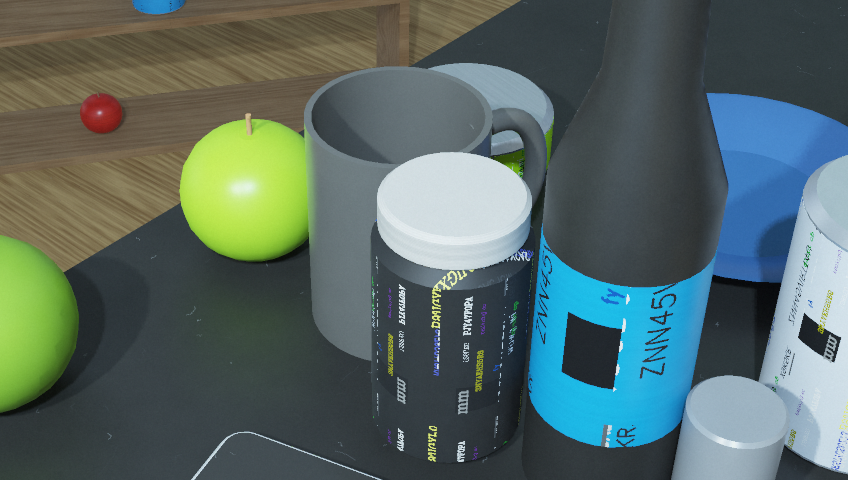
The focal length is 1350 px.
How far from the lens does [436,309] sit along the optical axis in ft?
1.56

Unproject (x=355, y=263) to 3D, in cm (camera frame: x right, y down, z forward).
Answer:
(-2.8, 1.0, 54.7)

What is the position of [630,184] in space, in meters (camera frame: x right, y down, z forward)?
(0.065, -0.017, 0.421)

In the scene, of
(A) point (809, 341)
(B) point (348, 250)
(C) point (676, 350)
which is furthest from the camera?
(B) point (348, 250)

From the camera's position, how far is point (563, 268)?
45.0 cm

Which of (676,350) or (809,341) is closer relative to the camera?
(676,350)

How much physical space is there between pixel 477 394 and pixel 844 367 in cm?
13.6

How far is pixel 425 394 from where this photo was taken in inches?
19.79

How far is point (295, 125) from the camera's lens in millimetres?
2364

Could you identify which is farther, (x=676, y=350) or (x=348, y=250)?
(x=348, y=250)

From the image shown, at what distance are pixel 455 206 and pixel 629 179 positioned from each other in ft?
0.25

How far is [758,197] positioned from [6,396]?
369mm

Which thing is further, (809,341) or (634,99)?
(809,341)

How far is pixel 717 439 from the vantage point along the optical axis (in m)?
0.47

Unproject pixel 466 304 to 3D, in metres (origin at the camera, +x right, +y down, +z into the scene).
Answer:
(0.015, 0.023, 0.474)

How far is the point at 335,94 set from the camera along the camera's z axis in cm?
56.5

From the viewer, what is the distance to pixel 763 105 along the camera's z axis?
715 millimetres

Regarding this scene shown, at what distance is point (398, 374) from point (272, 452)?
6.2cm

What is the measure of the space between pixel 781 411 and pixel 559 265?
0.332 ft

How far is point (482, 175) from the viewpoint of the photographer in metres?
0.49

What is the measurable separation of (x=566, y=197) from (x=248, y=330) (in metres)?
0.21

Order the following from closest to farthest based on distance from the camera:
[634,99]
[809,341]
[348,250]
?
[634,99]
[809,341]
[348,250]

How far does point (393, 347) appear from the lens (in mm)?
498
